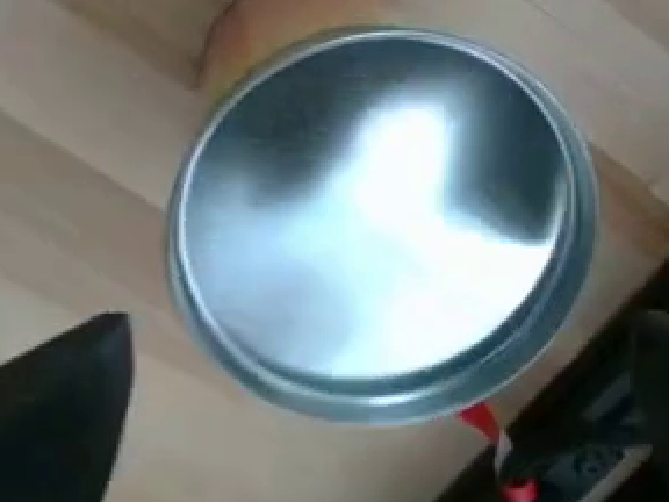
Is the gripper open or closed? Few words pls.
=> Open, fingers apart
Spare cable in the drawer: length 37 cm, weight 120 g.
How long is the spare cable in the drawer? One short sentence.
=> The spare cable is 37 cm long.
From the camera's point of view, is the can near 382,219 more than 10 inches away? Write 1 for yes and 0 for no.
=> 0
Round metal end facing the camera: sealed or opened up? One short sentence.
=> The metal end is sealed.
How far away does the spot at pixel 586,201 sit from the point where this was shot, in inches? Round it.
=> 5 inches
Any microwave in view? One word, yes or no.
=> No
